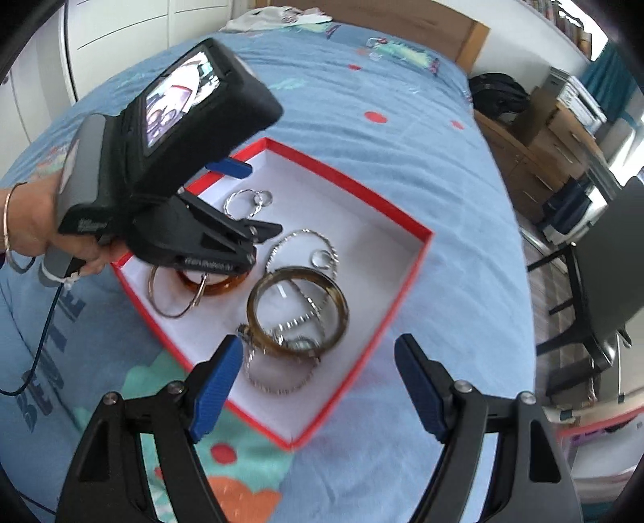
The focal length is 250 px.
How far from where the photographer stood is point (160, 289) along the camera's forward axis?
18.5 cm

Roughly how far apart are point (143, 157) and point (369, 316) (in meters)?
0.19

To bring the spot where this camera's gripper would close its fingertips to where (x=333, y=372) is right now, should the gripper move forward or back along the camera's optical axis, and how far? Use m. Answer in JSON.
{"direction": "forward", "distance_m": 0.045}

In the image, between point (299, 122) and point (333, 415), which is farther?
point (299, 122)

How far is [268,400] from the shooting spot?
16.1 centimetres

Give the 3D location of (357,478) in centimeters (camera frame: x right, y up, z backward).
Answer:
(2.9, -15.1, -13.1)

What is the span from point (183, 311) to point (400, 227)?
8.08 inches

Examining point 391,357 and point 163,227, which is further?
point 391,357

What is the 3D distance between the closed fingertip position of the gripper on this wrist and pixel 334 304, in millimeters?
73

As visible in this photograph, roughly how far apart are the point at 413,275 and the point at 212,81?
180 millimetres

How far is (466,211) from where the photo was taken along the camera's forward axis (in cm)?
29.0

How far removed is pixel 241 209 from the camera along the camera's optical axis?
23.5cm

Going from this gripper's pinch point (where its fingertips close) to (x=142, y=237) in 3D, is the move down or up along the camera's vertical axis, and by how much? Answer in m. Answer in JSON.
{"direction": "up", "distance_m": 0.052}

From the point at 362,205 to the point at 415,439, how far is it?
0.21 meters

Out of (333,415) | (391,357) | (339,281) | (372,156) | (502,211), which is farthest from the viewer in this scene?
(502,211)

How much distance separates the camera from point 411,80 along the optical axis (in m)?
0.63

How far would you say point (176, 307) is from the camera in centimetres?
18.1

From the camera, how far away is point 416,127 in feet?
1.32

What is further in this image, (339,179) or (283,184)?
(283,184)

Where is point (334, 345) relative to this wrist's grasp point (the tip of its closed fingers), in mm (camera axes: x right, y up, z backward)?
(10, -17, -43)

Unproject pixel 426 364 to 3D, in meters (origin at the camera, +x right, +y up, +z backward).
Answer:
(0.042, -0.036, -0.084)

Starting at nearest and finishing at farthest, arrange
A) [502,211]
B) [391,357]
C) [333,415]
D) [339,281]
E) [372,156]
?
[333,415] → [391,357] → [339,281] → [372,156] → [502,211]

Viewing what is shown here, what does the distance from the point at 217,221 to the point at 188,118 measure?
8.3 cm

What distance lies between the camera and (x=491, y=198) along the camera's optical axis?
0.34 metres

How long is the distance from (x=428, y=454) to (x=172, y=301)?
249 mm

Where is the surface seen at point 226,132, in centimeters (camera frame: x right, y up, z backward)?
(-3.6, 5.4, -8.1)

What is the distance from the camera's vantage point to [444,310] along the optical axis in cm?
20.9
